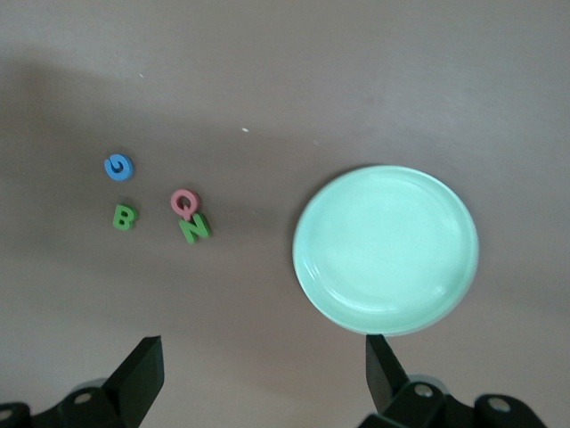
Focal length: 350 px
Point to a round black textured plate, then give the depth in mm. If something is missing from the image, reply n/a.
n/a
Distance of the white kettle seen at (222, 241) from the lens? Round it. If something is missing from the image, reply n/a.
n/a
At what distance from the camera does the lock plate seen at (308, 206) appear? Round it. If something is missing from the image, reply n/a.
n/a
